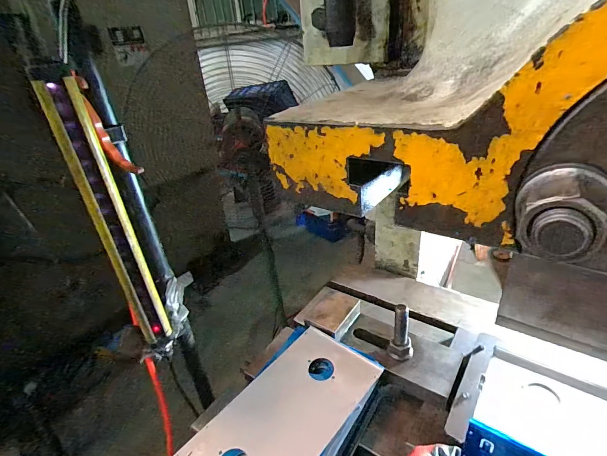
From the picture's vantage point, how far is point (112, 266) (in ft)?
1.312

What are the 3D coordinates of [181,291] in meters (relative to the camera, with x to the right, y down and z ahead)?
(-0.202, 0.105, 0.563)

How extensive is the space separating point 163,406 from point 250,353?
0.198 m

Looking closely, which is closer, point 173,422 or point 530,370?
point 530,370

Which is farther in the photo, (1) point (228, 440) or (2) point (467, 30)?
(1) point (228, 440)

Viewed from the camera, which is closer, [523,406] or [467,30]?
[467,30]

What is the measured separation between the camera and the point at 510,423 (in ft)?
1.430

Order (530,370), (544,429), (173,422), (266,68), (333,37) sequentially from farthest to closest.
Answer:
(266,68) > (173,422) > (530,370) > (544,429) > (333,37)

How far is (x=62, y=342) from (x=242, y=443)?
249 mm

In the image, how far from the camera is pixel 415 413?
50.0 centimetres

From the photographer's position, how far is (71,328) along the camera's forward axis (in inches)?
14.80

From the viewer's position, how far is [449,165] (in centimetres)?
18.1

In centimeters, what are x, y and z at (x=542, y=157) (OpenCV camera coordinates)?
(10.9, -3.2, 15.5)

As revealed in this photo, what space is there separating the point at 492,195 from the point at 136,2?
0.735m

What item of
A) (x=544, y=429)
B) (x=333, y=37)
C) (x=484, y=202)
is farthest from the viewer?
(x=544, y=429)

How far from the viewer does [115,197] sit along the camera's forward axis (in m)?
0.392

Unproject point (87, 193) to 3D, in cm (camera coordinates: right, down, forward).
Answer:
(-23.1, -3.7, 36.5)

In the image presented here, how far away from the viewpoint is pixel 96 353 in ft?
1.459

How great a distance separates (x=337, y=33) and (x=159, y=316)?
0.424m

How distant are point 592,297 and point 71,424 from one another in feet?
2.204

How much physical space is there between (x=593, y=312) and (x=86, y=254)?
52.0 cm

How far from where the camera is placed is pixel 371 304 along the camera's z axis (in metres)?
0.729

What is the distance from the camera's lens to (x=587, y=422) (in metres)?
0.429
